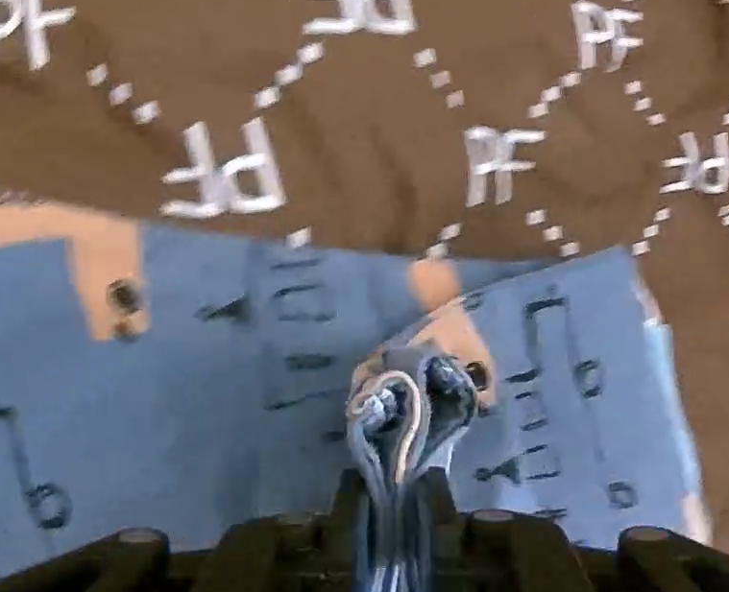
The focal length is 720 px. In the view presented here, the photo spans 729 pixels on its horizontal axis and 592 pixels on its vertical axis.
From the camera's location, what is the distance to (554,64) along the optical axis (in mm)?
235

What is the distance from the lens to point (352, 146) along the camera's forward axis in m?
0.202

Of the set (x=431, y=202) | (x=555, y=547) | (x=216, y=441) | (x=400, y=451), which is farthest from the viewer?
(x=431, y=202)

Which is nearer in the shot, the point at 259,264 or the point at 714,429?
the point at 259,264

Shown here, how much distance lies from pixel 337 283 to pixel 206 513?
72mm

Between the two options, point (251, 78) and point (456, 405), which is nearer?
point (456, 405)

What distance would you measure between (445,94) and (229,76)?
0.068m

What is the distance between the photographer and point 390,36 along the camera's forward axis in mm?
203

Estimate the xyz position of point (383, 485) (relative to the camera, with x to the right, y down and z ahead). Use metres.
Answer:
(0.004, 0.036, 0.132)

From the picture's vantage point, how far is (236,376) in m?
0.177

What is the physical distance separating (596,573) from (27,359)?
0.129m

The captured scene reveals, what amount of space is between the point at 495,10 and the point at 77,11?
0.133m

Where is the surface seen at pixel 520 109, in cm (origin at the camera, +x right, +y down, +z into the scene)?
(5.2, -6.3, 23.2)

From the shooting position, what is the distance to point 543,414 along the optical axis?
22.5cm

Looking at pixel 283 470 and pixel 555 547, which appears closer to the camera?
pixel 555 547

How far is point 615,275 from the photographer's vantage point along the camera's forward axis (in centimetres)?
25.2

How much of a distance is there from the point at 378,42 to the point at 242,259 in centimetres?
7.6

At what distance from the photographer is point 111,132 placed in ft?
0.584

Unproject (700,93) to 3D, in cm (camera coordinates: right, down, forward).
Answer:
(13.8, -8.5, 26.4)

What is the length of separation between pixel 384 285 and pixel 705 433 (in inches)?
5.84

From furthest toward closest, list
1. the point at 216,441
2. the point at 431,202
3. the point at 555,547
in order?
1. the point at 431,202
2. the point at 216,441
3. the point at 555,547

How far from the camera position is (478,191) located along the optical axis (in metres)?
0.229

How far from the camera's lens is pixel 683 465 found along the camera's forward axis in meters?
0.243
